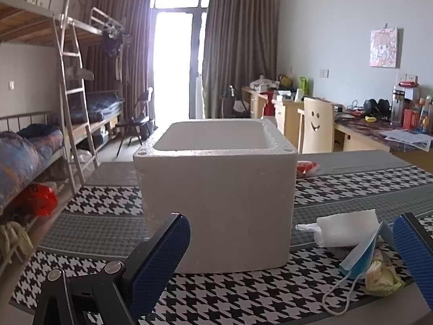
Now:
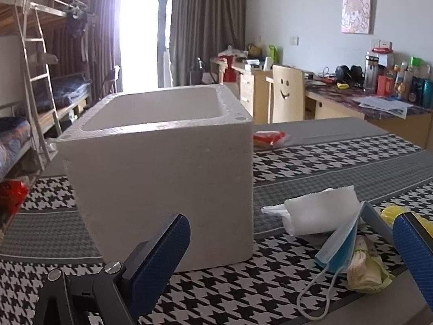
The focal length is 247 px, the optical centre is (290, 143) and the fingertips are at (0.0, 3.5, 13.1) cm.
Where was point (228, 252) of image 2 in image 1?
[267, 259]
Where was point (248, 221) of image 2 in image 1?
[287, 232]
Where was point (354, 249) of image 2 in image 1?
[372, 259]
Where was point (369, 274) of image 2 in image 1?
[383, 279]
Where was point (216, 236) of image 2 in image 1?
[260, 243]
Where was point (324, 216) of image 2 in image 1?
[349, 232]
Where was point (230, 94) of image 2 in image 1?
[275, 128]
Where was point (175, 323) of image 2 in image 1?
[218, 312]
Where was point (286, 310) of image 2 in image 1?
[313, 306]
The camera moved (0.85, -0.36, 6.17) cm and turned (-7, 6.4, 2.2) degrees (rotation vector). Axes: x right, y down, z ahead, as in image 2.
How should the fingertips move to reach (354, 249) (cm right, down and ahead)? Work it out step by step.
Same point in image 1: (372, 259)
Lens distortion: too large to triangulate
Estimated depth ~ 23.0 cm
Right of the camera ~ 6.6 cm
Down from the camera ~ 10.9 cm
From the fingertips = (right, down, depth) - fingertips = (6.6, 10.9, 23.0) - (0.0, 3.5, 13.1) = (6.6, 7.4, 9.9) cm
If I closed now, would that point be between the fingertips? no
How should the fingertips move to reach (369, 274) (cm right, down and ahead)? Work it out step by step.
Same point in image 1: (383, 279)
Lens distortion: too large to triangulate
Estimated depth ~ 19.9 cm
Right of the camera ~ 7.4 cm
Down from the camera ~ 12.3 cm
From the fingertips = (right, down, depth) - fingertips = (7.4, 12.3, 19.9) - (0.0, 3.5, 13.1) = (7.4, 8.8, 6.8) cm
If I closed now, would that point be between the fingertips? no
